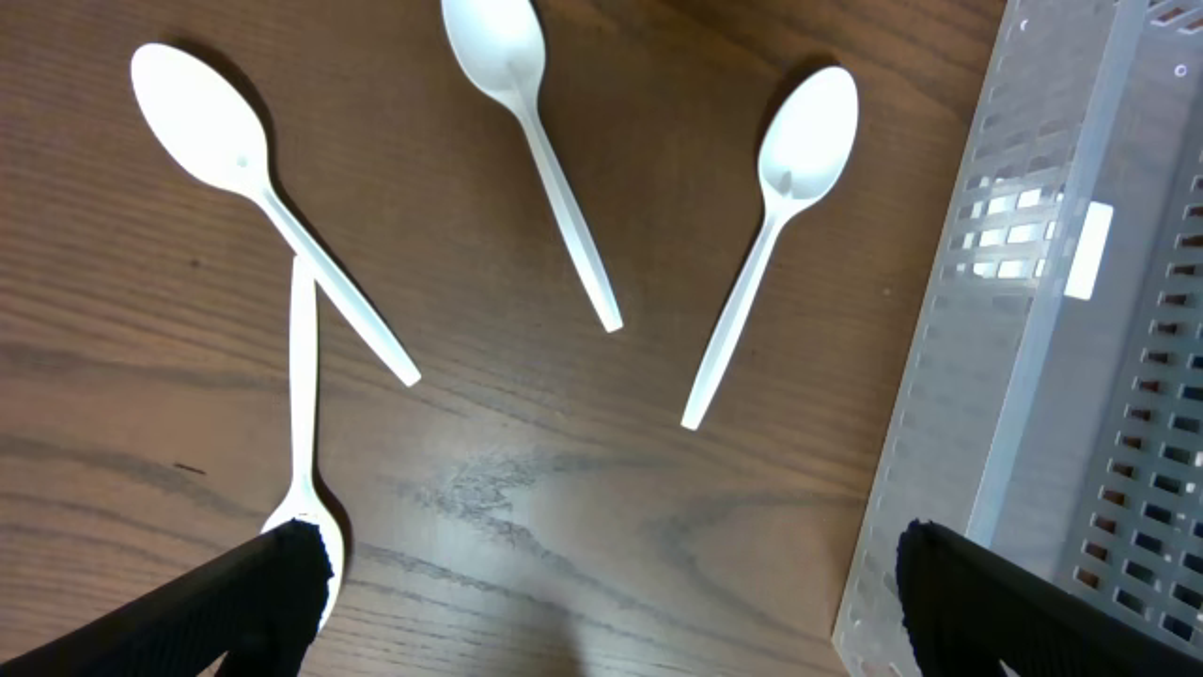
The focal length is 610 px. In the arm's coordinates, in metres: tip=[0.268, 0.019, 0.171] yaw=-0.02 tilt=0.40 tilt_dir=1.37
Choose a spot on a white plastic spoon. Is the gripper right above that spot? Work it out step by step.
White plastic spoon: at (198, 113)
Going straight down, the gripper lands at: (573, 387)
Gap right in the picture ≈ -0.154 m
Gap up in the picture ≈ 0.113 m
Picture right, in the arm's axes = (cos(yaw), sin(yaw)) = (cos(-0.02), sin(-0.02)) = (1.000, -0.020)
Picture up, in the arm's axes = (-sin(yaw), cos(yaw)) = (0.020, 1.000)
Move = gap right * picture right + gap up * picture up = -0.154 * (1.000, -0.020) + 0.113 * (0.020, 1.000) = (-0.152, 0.116) m
Goal = tip + move = (0.268, 0.019) + (-0.152, 0.116) = (0.116, 0.135) m
Distance to move = sqrt((-0.152)^2 + 0.116^2) = 0.191 m
Lined up (within 0.02 m)? 0.191 >= 0.02, so no
